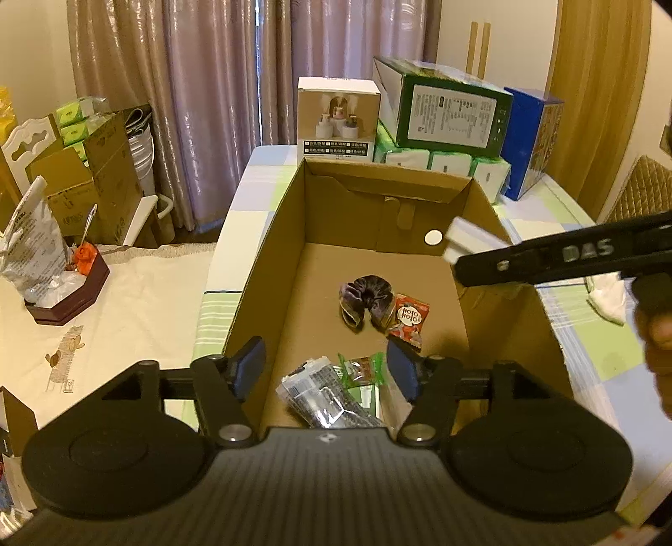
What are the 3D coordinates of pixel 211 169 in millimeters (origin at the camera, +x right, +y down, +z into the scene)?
(-619, -510, 1530)

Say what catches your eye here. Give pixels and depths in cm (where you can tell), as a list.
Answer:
- dark purple scrunchie (368,296): 33.3 cm
- blue box (531,139): 48.2 cm
- white cloth (609,294)
- silvery black packet (324,399): 21.8 cm
- green-wrapped candy (363,369): 25.7 cm
- open cardboard box (272,252)

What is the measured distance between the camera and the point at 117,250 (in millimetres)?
831

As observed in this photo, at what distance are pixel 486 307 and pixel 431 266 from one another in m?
0.132

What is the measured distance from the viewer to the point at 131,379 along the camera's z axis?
7.7 cm

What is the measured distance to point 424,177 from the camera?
351 mm

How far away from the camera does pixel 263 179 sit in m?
0.575

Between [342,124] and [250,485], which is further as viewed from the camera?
[342,124]

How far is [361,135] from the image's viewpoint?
1.616 ft

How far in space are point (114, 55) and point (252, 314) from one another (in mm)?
1708

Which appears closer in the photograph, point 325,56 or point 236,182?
point 325,56

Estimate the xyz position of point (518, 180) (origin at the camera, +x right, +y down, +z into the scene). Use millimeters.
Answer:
(397, -177, 549)

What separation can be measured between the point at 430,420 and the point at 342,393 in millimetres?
171

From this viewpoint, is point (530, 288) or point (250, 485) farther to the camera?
point (530, 288)

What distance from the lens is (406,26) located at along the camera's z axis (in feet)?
3.668

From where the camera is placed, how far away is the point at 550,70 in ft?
1.804

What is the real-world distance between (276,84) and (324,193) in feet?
3.875

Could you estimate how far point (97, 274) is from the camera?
0.706 meters
